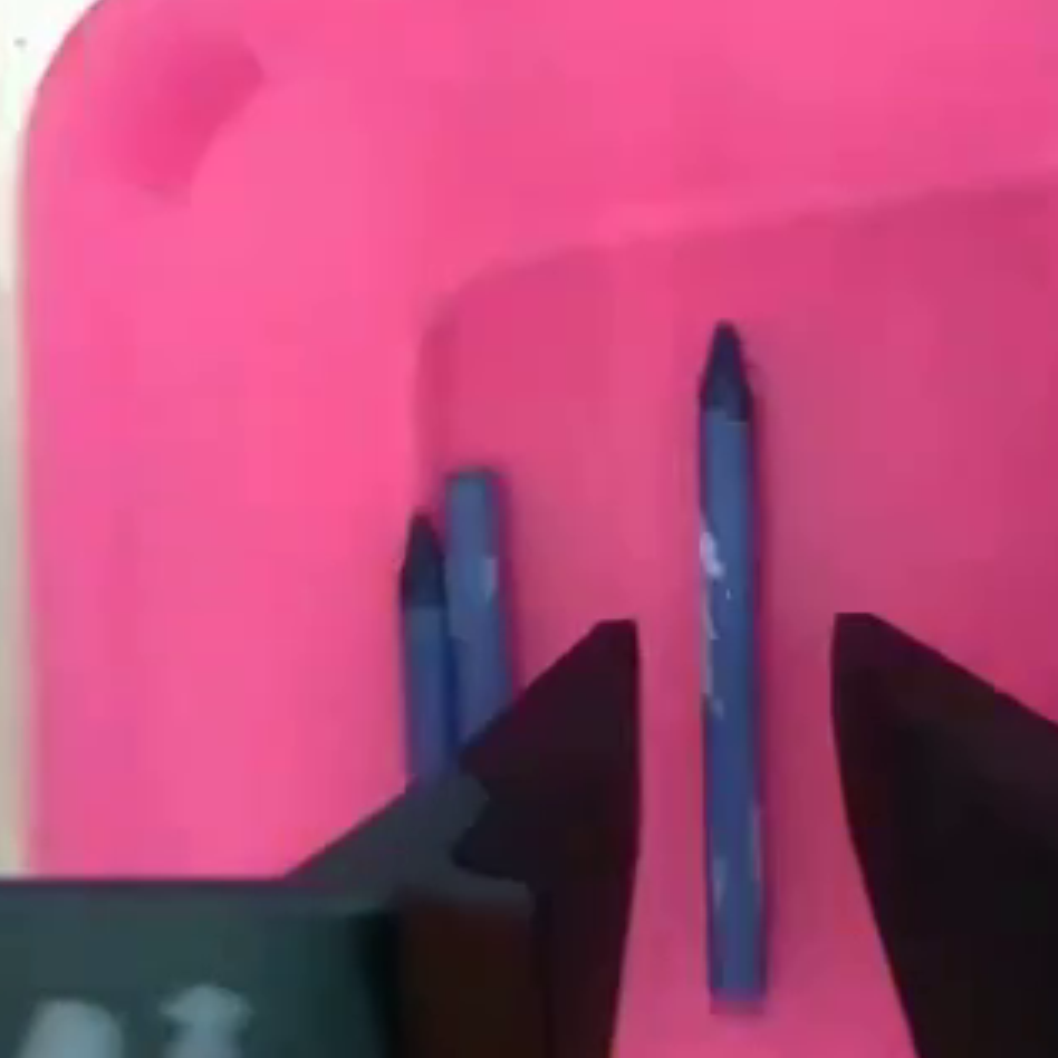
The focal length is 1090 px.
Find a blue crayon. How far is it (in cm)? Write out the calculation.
Location: (728, 396)
Endpoints: (724, 326), (737, 1005)
Apparent size = sqrt((737 - 724)^2 + (1005 - 326)^2) = 679 px
True size: about 8.8 cm
Depth = focal length * true size / apparent size = 1090 * 8.8 / 679 = 14.1 cm
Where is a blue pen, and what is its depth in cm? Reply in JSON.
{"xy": [423, 584], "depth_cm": 15.0}
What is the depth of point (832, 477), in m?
0.146
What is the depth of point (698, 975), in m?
0.143
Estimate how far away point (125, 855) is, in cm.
9.9
